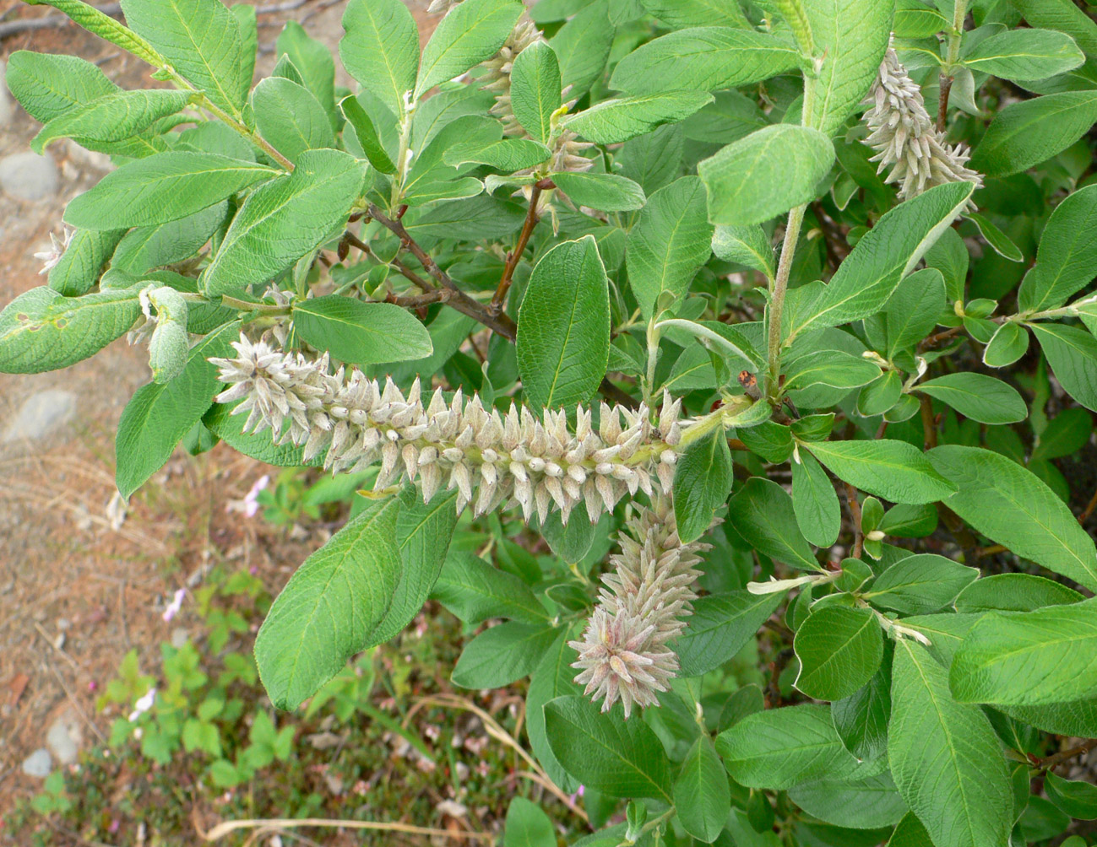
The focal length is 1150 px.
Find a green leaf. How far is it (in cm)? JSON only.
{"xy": [161, 189], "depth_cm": 20.5}
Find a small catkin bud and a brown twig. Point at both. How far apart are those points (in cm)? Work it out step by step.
Small catkin bud: at (909, 135), depth ≈ 21.8 cm
Brown twig: at (444, 281), depth ≈ 23.9 cm
Offset across the image ≈ 9.3 cm
Depth offset = 23.9 - 21.8 = 2.1 cm
Total distance = √(offset across the image² + depth offset²) = √(9.3² + 2.1²) = 9.5 cm
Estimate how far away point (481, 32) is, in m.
0.226
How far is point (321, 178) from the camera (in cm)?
19.6
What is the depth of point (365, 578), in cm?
19.5
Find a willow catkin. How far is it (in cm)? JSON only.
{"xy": [638, 612], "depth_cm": 20.8}
